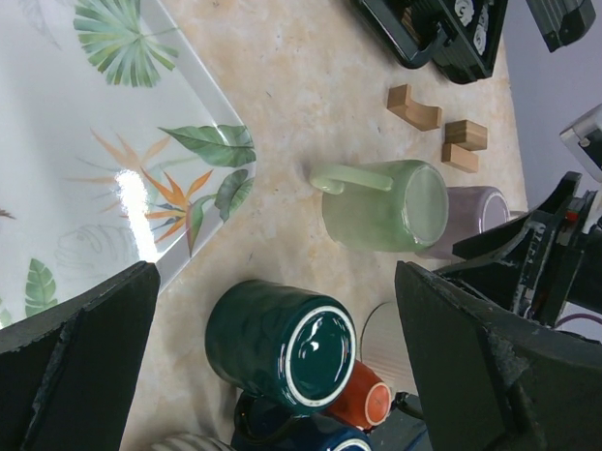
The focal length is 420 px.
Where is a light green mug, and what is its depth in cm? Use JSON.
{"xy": [386, 196], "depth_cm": 35.5}
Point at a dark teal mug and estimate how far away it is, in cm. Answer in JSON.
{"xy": [281, 334], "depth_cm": 27.3}
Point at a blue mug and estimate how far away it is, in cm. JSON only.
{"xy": [317, 431], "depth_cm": 31.0}
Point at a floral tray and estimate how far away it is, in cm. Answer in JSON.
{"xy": [58, 160], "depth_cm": 25.9}
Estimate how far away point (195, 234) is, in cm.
31.3
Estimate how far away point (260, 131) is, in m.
0.366
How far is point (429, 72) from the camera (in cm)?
53.5
